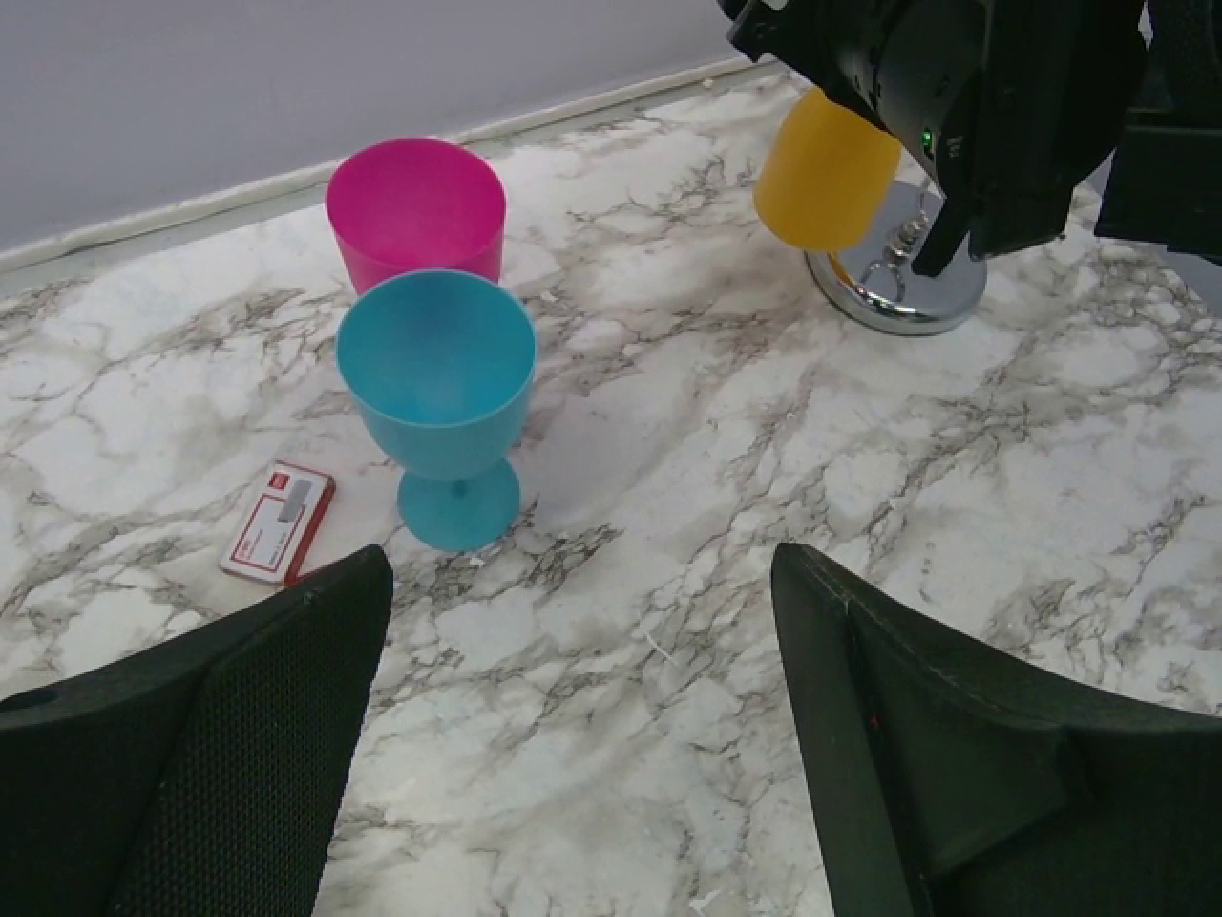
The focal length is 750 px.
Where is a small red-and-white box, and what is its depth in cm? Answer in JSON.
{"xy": [277, 530], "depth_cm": 42.8}
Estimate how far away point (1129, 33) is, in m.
0.188
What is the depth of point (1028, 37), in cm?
18.5
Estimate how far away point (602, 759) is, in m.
0.412
